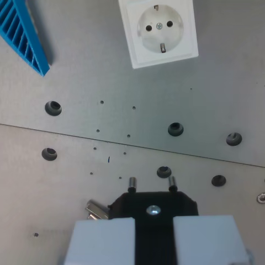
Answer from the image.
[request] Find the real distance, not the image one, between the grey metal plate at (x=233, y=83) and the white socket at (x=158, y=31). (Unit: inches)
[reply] 4.2 inches
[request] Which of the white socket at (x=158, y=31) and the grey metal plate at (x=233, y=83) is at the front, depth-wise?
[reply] the white socket
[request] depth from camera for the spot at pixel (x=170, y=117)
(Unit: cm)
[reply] 38.0 centimetres
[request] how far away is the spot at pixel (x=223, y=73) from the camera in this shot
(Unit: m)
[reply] 0.354 metres
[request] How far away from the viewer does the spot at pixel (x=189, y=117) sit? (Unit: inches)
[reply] 14.9 inches
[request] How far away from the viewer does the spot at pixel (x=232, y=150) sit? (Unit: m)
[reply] 0.398 metres
